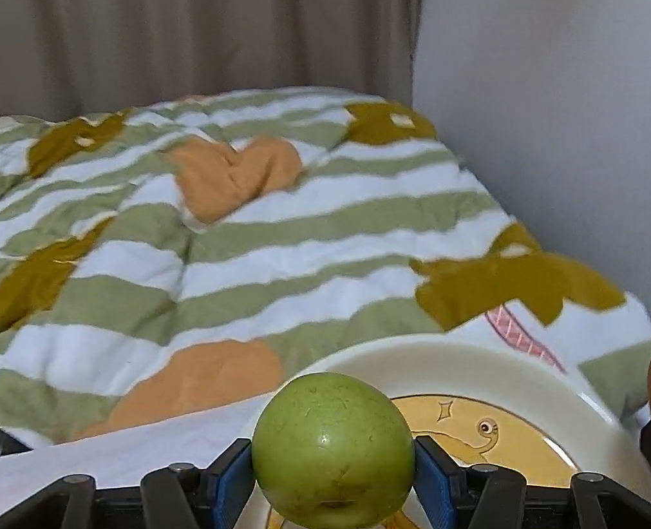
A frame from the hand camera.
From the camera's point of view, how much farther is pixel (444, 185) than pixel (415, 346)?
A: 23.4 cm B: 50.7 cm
B
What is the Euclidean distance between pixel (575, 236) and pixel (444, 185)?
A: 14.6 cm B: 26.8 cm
B
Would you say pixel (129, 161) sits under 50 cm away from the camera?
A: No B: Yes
A
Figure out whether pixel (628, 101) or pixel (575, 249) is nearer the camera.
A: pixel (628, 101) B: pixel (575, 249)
A
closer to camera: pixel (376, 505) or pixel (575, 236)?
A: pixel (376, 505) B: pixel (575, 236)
A
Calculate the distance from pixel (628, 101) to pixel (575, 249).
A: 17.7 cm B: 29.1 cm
B
